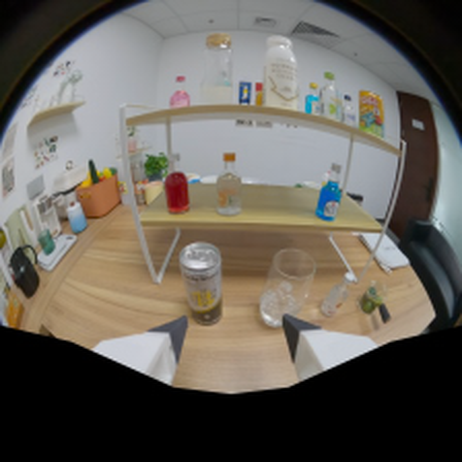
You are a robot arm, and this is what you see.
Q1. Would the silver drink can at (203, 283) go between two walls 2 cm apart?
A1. Nope

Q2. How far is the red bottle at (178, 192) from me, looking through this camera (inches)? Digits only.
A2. 11

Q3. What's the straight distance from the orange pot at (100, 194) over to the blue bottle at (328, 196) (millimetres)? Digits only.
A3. 758

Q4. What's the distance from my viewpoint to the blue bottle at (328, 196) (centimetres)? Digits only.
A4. 26

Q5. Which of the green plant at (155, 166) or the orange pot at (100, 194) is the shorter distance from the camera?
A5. orange pot

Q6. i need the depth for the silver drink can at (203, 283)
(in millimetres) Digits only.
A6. 221

